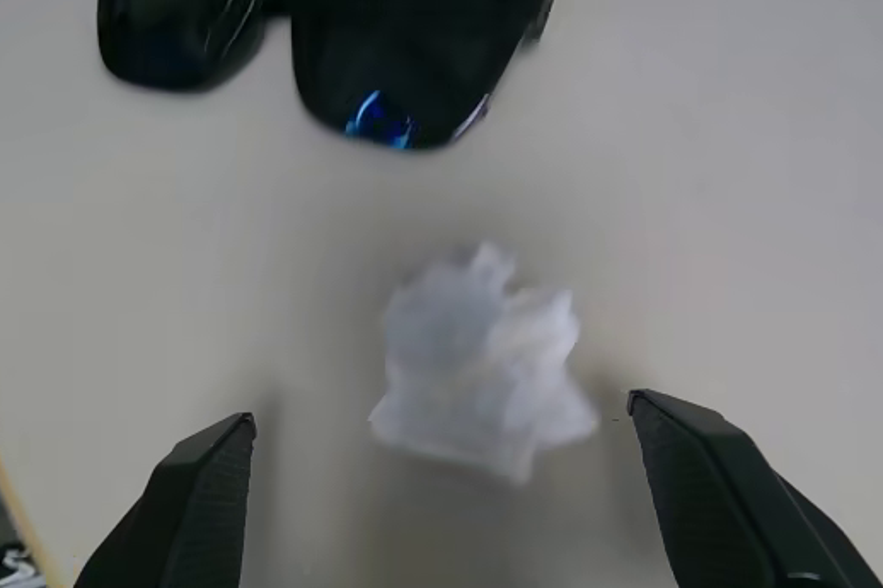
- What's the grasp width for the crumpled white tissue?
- 0.048 m
